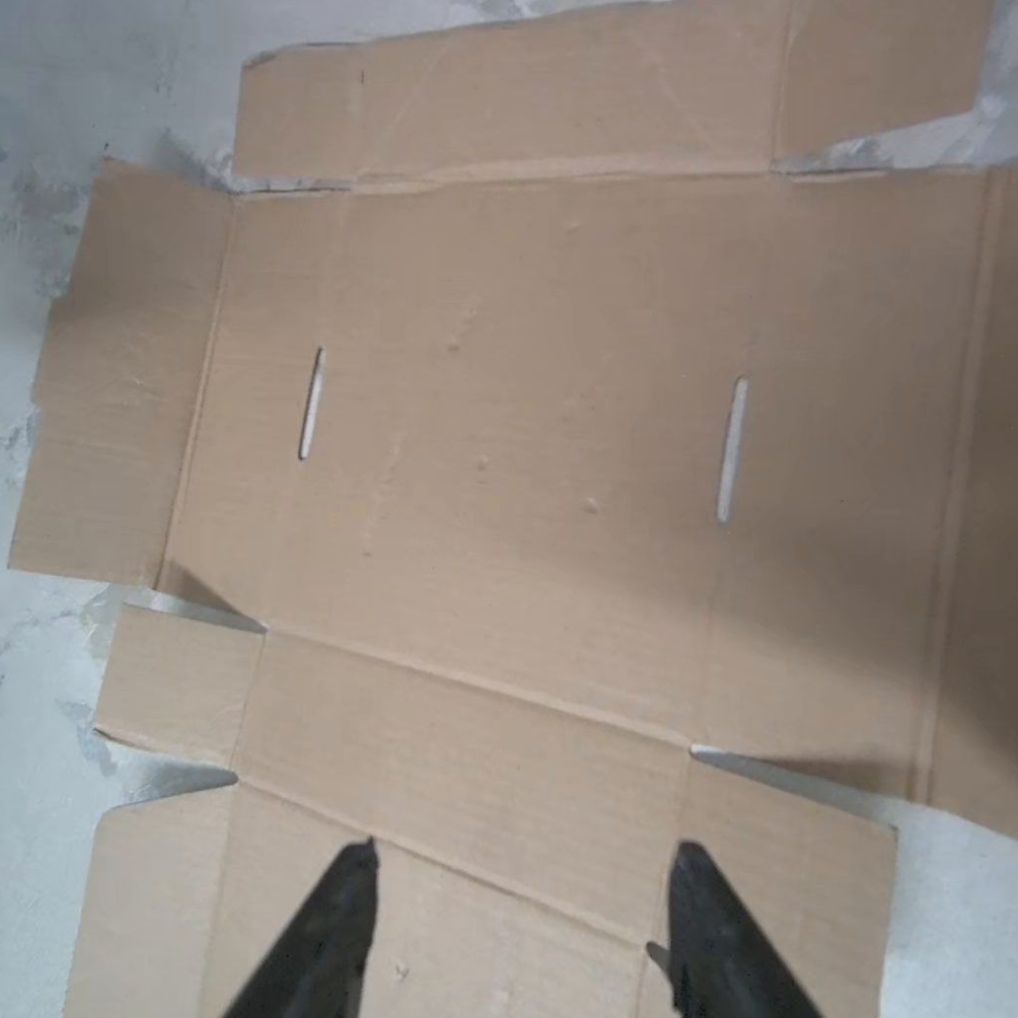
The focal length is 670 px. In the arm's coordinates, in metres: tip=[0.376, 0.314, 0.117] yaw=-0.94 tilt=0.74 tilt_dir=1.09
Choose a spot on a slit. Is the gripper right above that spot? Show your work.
Slit: at (739, 402)
Spot straight below the gripper: (648, 770)
Offset right in the picture ≈ 0.030 m
Offset up in the picture ≈ 0.093 m
Picture right, in the arm's axes = (cos(yaw), sin(yaw)) = (cos(-0.94), sin(-0.94)) = (0.590, -0.808)
Picture up, in the arm's axes = (-sin(yaw), cos(yaw)) = (0.808, 0.590)
Move = offset right * picture right + offset up * picture up = 0.030 * (0.590, -0.808) + 0.093 * (0.808, 0.590) = (0.093, 0.031) m
Goal = tip + move = (0.376, 0.314) + (0.093, 0.031) = (0.469, 0.345) m
Length of the move = sqrt(0.093^2 + 0.031^2) = 0.098 m
Lined up (within 0.02 m)? 0.098 >= 0.02, so no
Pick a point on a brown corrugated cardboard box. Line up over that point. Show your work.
Brown corrugated cardboard box: at (633, 448)
Spot straight below the gripper: (648, 770)
Offset right in the picture ≈ 0.000 m
Offset up in the picture ≈ 0.084 m
Picture right, in the arm's axes = (cos(yaw), sin(yaw)) = (cos(-0.94), sin(-0.94)) = (0.590, -0.808)
Picture up, in the arm's axes = (-sin(yaw), cos(yaw)) = (0.808, 0.590)
Move = offset right * picture right + offset up * picture up = 0.000 * (0.590, -0.808) + 0.084 * (0.808, 0.590) = (0.068, 0.050) m
Goal = tip + move = (0.376, 0.314) + (0.068, 0.050) = (0.444, 0.364) m
Length of the move = sqrt(0.068^2 + 0.050^2) = 0.084 m
Lined up before moving (within 0.02 m)? 0.084 >= 0.02, so no
